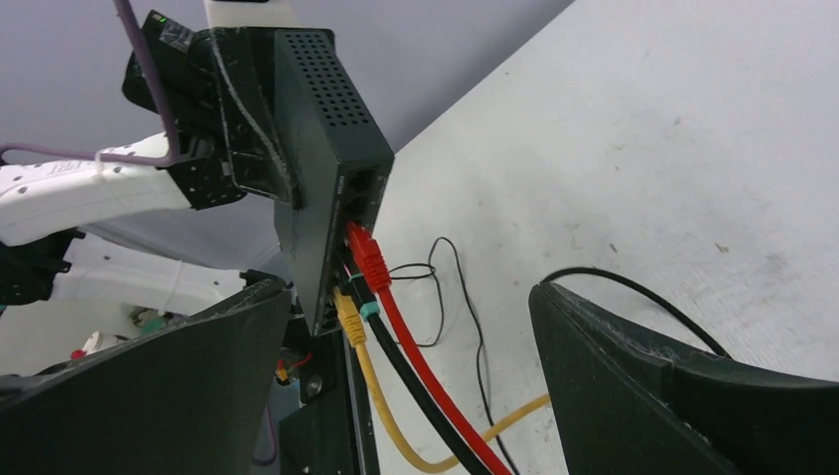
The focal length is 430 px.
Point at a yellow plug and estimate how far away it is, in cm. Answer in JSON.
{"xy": [353, 331], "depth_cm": 23.4}
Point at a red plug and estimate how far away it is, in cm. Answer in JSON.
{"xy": [365, 249], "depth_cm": 19.5}
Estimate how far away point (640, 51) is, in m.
0.53
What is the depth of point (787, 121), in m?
0.39
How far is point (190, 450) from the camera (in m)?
0.09
